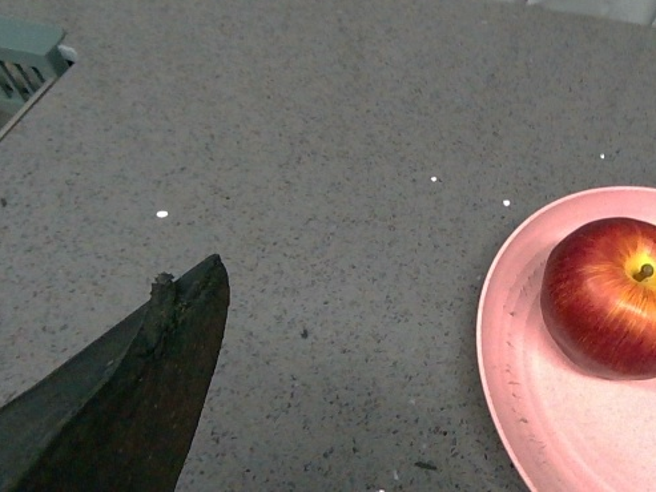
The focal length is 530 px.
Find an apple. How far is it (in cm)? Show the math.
Location: (607, 313)
Opposite edges: (606, 378), (625, 217)
Apparent size = sqrt((625 - 606)^2 + (378 - 217)^2) = 162 px
Actual size ≈ 8.0 cm
Depth = focal length * actual size / apparent size = 530 * 8.0 / 162 = 26.2 cm
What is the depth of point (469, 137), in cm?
41.3
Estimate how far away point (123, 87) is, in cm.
43.1
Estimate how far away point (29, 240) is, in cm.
33.3
